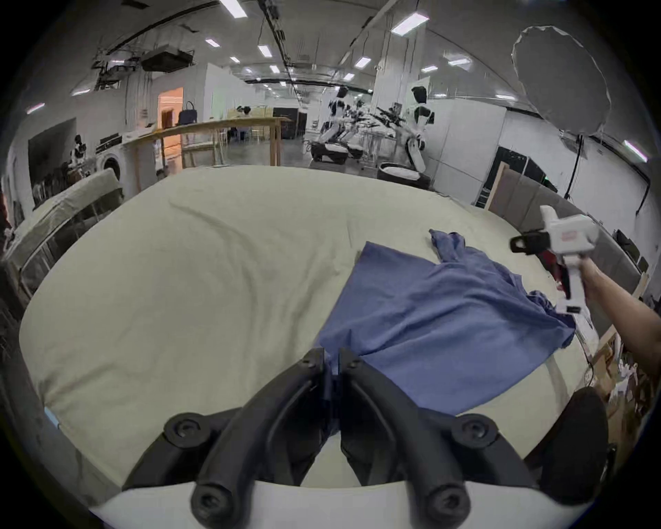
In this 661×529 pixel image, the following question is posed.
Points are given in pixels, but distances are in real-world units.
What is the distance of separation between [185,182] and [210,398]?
86.5cm

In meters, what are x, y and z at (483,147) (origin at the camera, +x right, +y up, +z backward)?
(2.126, 1.642, -1.838)

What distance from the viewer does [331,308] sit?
0.26 metres

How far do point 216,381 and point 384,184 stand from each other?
0.99 meters

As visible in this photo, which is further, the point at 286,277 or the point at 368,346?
the point at 286,277

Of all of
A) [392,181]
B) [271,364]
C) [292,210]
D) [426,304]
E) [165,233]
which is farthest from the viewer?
[392,181]

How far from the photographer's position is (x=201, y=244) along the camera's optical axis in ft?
1.07

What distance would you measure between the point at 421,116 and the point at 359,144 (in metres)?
2.81

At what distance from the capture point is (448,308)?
0.26 m

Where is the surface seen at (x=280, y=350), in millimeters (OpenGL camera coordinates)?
(-56, -96, -201)

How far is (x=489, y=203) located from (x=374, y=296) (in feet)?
4.51

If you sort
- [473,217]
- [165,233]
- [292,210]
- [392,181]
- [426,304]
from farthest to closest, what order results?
1. [392,181]
2. [473,217]
3. [292,210]
4. [165,233]
5. [426,304]

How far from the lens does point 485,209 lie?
1.07 metres

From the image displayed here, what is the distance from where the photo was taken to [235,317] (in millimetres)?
224

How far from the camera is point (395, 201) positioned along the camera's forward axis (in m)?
0.69

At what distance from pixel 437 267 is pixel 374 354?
240 millimetres

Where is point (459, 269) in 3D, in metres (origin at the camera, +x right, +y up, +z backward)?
(0.263, -0.008, -0.346)

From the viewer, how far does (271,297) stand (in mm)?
259

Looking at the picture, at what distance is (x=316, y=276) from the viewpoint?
307 mm

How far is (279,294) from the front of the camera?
0.27 m

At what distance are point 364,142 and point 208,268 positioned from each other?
4.91 m

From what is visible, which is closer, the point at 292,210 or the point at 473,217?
the point at 292,210

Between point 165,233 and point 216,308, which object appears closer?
point 216,308
